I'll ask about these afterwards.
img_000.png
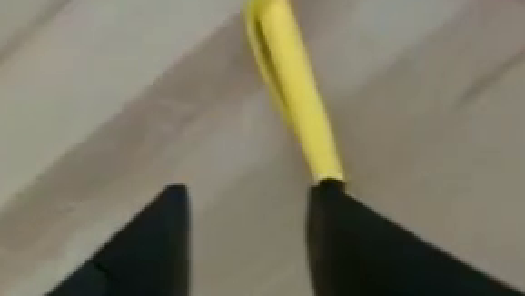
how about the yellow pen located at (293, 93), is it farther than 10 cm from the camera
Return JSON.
{"estimate": true}

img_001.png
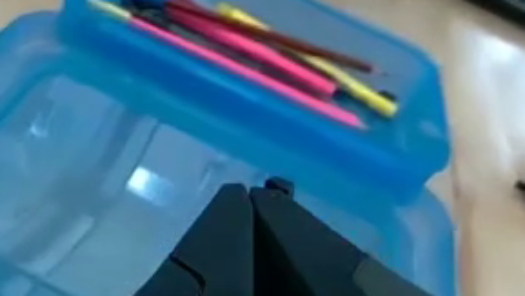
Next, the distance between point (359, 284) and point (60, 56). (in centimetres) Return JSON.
{"estimate_cm": 23.8}

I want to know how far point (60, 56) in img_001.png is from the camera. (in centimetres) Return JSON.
{"estimate_cm": 27.5}

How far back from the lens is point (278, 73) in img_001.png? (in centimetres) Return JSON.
{"estimate_cm": 36.4}

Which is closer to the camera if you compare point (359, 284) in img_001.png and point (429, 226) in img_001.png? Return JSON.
{"estimate": "point (359, 284) in img_001.png"}

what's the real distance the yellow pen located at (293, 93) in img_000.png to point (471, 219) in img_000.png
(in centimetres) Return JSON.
{"estimate_cm": 6.9}

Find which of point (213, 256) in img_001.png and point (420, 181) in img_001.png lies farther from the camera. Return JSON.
{"estimate": "point (420, 181) in img_001.png"}

